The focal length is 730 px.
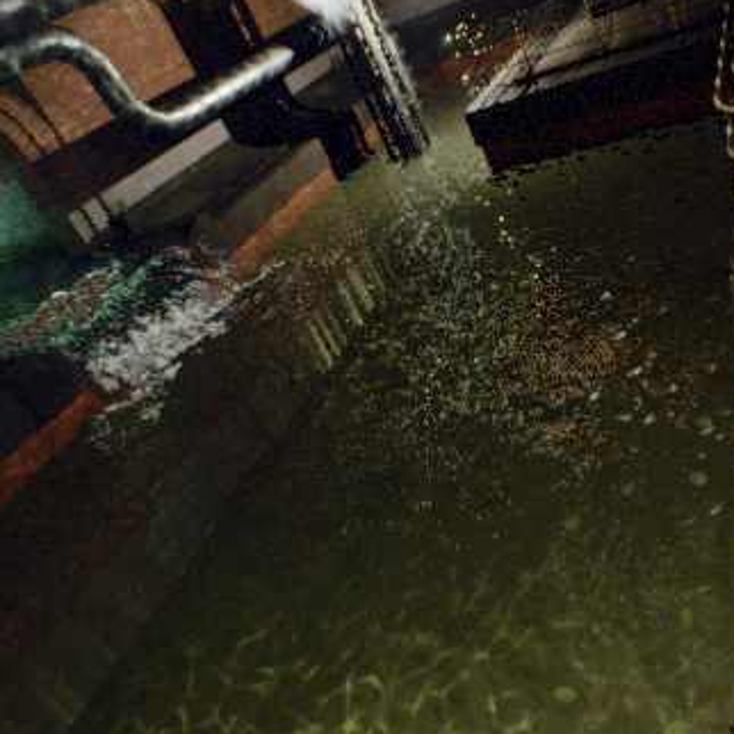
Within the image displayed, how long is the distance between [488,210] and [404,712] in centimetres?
1531

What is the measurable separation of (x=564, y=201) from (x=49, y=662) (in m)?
11.1

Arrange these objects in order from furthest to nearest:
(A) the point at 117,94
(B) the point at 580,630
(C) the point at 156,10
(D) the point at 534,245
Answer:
(C) the point at 156,10, (D) the point at 534,245, (A) the point at 117,94, (B) the point at 580,630

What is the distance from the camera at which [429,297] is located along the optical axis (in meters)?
18.7

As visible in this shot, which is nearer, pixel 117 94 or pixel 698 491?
pixel 698 491

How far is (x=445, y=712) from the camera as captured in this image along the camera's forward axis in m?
9.87

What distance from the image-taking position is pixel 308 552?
1320 cm

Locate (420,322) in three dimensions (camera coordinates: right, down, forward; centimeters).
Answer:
(139, -118, 1788)

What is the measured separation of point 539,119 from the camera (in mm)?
12473

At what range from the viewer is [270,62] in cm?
1534

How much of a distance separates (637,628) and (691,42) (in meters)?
8.70

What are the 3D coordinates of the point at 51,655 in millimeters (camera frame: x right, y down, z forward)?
(-4303, 3906, 11202)

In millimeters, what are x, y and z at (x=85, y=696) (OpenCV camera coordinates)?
(-3946, 4617, 11577)

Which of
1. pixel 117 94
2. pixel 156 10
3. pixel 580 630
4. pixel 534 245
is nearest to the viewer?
pixel 580 630

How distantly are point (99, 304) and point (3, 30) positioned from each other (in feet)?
17.5

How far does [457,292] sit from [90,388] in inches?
384

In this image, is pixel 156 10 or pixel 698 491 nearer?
pixel 698 491

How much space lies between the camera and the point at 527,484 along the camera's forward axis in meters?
12.5

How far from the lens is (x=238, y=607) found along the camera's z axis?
41.3 feet

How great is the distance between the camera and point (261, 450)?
15.1 metres

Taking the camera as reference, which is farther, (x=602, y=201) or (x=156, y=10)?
(x=156, y=10)

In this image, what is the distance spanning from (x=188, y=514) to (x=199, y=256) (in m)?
4.58

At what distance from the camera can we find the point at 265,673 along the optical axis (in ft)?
37.9
